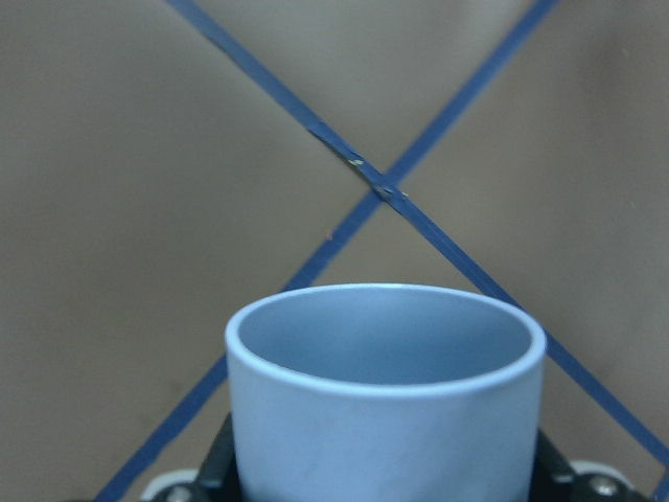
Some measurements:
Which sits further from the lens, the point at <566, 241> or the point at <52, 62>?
the point at <566, 241>
